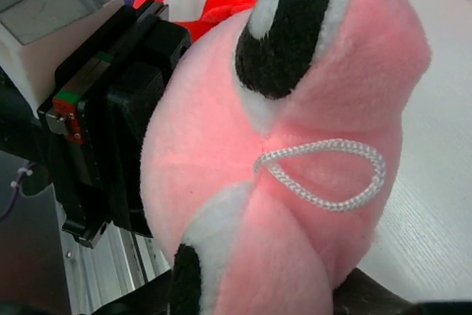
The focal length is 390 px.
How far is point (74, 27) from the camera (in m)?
0.132
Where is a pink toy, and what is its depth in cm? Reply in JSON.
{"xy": [274, 141], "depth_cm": 8.0}
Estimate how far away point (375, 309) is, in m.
0.070
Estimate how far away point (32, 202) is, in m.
0.567
